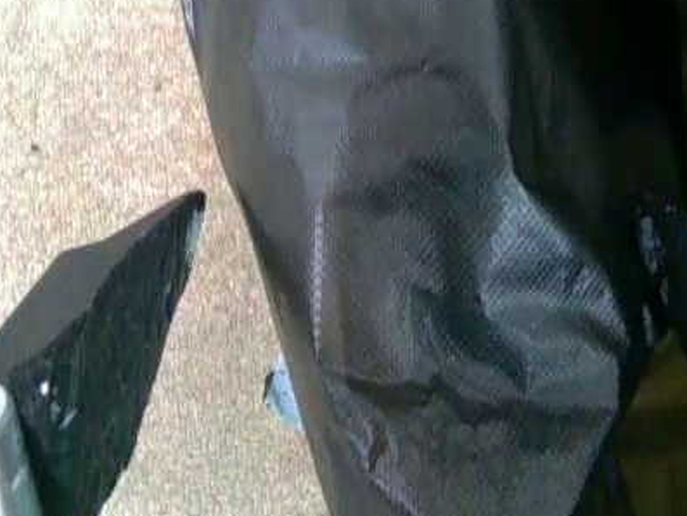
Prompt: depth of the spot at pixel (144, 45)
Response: Close to 37.0 cm.

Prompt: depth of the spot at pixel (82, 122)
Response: Close to 36.1 cm.

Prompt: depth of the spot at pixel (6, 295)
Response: Close to 34.4 cm.

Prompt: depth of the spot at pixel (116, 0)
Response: Close to 37.0 cm.

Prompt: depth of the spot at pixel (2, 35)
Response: Close to 35.9 cm.

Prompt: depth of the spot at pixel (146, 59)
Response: Close to 36.9 cm.

